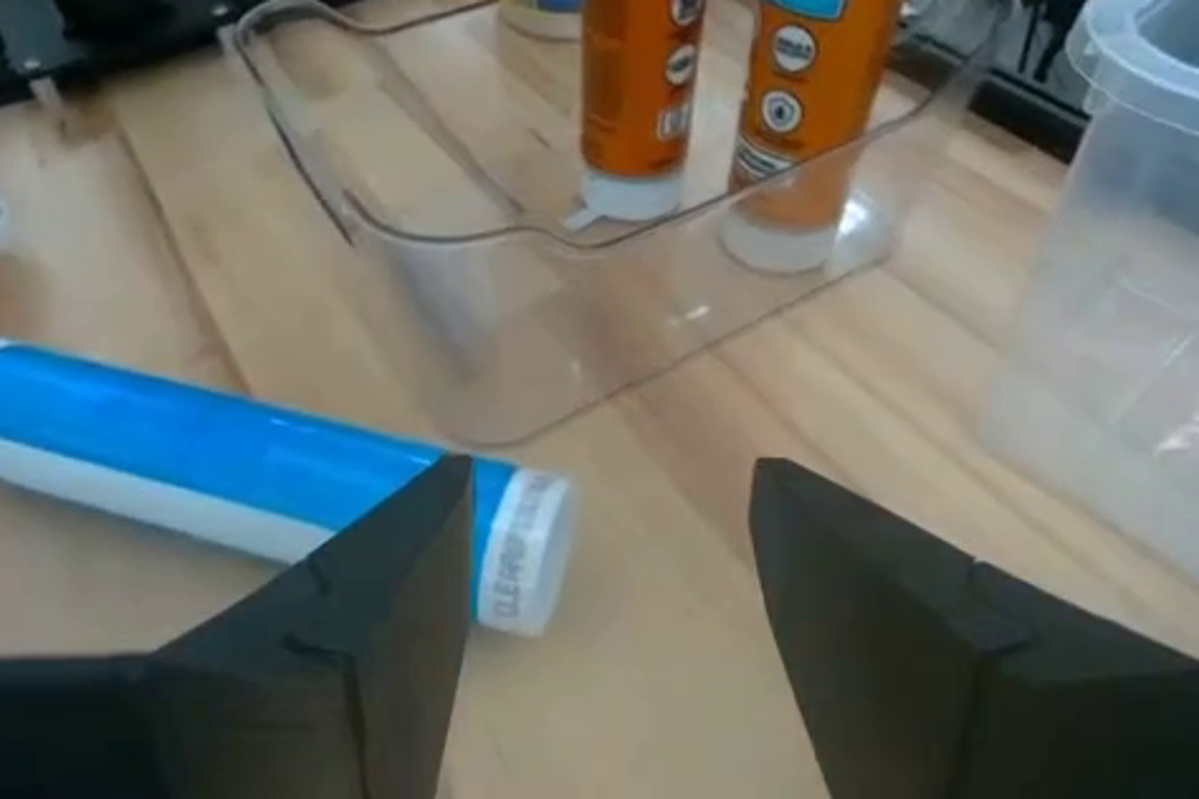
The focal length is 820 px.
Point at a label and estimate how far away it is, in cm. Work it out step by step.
Position in the image: (633, 46)
Edges: (583, 34), (699, 34)
Size in pixels = 699 - 583 = 116 px
Actual size ≈ 4.5 cm
Distance from the camera = focal length · actual size / size in pixels = 820 · 4.5 / 116 = 31.8 cm
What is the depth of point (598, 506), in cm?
28.0
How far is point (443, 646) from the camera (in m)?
0.083
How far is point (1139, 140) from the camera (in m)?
0.192
